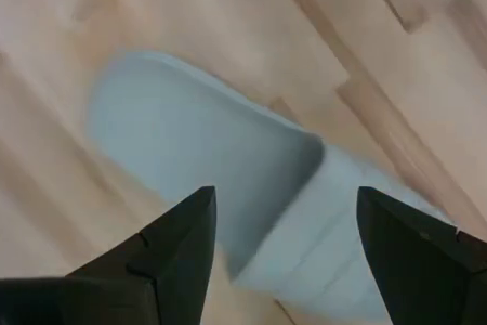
Looking at the gripper, is the grey slide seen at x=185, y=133 off to its left or its right?

left

Along the tool's pointing axis, how far past the tip is the grey slide, in centimeters?

13.3

